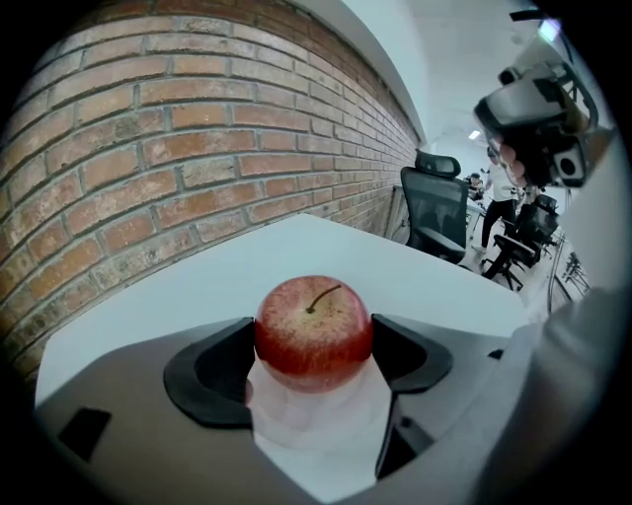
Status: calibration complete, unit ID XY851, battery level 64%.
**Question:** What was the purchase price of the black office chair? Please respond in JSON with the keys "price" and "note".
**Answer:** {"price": null, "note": "The purchase price cannot be determined from the photo."}

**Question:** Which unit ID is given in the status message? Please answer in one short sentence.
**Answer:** The unit ID given is XY851.

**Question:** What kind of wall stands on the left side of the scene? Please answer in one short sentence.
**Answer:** The wall on the left is made of brick.

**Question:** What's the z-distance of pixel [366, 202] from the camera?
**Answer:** 33.7 inches

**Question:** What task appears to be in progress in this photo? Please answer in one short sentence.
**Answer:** A gripper appears to be grasping a red apple.

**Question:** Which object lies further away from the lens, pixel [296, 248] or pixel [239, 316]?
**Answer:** pixel [296, 248]

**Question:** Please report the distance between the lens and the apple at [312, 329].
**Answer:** 3.2 inches

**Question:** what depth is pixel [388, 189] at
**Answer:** 44.4 inches

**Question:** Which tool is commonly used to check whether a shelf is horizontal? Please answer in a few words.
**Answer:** A spirit level.

